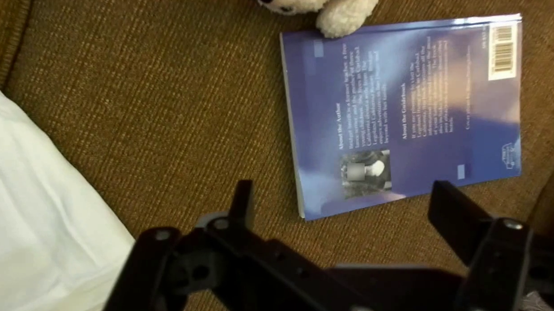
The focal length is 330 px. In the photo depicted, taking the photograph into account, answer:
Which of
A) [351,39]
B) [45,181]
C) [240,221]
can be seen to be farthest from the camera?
[351,39]

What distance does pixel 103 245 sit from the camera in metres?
0.236

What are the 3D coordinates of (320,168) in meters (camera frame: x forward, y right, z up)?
(0.280, 0.037, -0.011)

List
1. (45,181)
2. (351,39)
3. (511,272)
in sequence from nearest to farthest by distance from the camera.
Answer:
(511,272) < (45,181) < (351,39)

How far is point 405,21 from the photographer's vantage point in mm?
287

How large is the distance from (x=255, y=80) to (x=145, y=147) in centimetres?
10.2

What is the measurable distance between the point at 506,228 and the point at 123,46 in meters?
0.258

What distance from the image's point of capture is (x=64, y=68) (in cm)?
24.3

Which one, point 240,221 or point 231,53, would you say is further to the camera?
point 231,53

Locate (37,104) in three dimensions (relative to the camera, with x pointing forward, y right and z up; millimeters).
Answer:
(242, -175, 38)

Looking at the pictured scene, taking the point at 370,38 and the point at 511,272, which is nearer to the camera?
the point at 511,272

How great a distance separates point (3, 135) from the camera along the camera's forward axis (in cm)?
22.2

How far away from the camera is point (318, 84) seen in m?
0.270

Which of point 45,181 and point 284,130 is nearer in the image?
point 45,181

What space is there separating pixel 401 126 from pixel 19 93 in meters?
0.304

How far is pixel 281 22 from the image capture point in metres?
0.265

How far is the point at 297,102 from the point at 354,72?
0.055 meters

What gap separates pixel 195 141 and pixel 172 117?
26 mm

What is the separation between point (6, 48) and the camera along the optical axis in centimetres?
23.7

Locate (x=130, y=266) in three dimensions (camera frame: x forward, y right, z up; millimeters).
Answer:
(92, -41, -31)

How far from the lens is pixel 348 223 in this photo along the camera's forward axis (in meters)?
0.305

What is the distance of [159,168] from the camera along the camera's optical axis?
0.260 metres

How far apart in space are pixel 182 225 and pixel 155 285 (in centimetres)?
19.2
